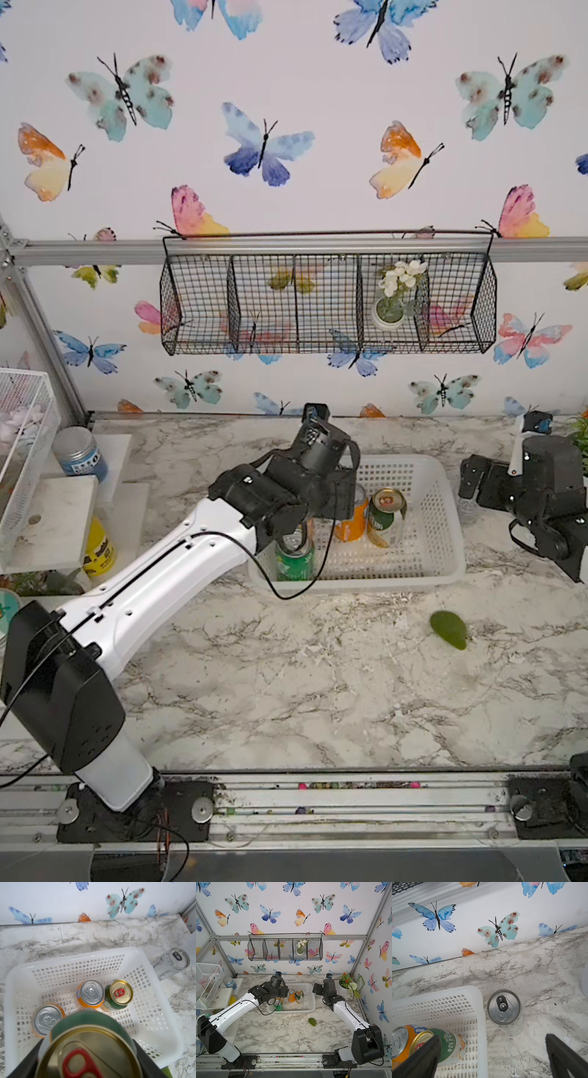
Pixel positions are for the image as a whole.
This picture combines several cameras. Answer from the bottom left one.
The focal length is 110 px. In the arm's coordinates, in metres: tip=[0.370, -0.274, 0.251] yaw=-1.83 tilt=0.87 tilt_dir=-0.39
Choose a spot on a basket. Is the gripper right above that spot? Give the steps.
Basket: at (80, 955)
Where the gripper would land: (73, 1034)
Offset right in the picture ≈ 0.006 m
Offset up in the picture ≈ 0.174 m
Picture right, in the arm's axes = (cos(yaw), sin(yaw)) = (cos(-1.83), sin(-1.83)) = (-0.256, -0.967)
Picture up, in the arm's axes = (-sin(yaw), cos(yaw)) = (0.967, -0.256)
Move = offset right × picture right + offset up × picture up = 0.006 × (-0.256, -0.967) + 0.174 × (0.967, -0.256) = (0.167, -0.050) m
Goal = tip + move = (0.370, -0.274) + (0.167, -0.050) = (0.537, -0.324) m
Length of the move = √(0.167² + (-0.050)²) = 0.174 m
Lined up (within 0.02 m)? 0.174 ≥ 0.02, so no
